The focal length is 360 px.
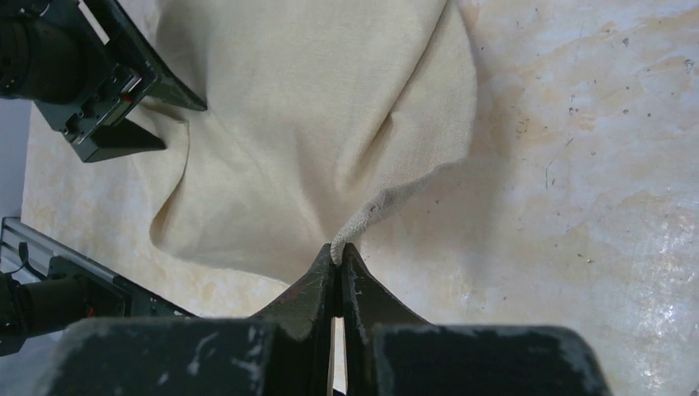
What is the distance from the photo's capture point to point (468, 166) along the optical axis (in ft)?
0.745

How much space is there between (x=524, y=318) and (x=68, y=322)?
0.495 metres

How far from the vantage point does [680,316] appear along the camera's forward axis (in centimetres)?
17.4

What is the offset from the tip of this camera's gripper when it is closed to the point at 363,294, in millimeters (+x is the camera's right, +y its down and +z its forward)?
(7, 3, -59)

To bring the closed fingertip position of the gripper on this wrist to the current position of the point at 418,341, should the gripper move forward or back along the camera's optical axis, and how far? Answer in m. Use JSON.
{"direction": "back", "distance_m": 0.116}

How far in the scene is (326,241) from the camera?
0.268 m

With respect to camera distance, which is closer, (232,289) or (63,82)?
(63,82)

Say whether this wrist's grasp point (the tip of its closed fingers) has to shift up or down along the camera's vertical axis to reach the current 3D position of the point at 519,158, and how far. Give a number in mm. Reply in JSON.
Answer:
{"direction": "up", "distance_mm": 45}

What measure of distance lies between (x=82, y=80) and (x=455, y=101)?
26.7 centimetres

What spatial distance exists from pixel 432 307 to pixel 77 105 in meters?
0.298

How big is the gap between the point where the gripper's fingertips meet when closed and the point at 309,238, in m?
0.133

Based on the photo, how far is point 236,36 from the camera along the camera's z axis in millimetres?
308

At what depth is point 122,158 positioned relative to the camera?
430mm

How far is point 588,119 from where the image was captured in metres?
0.195

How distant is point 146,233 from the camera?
1.322 feet

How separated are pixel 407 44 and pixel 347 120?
65 millimetres

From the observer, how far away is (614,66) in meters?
0.190

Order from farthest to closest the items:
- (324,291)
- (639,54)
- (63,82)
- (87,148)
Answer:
(87,148) → (63,82) → (639,54) → (324,291)

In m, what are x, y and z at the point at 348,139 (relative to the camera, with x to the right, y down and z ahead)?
(-0.001, -0.045, 0.261)

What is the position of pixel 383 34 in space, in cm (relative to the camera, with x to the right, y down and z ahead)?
(2.3, -11.4, 24.4)

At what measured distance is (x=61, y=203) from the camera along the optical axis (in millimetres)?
510

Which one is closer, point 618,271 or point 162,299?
point 618,271

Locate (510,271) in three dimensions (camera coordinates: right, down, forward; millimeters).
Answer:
(97, 42, 214)

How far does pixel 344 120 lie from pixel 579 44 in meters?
0.151

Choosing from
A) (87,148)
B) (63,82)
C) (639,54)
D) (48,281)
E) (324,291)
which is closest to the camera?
(324,291)

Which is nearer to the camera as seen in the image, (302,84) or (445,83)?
(445,83)

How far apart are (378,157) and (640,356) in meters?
0.184
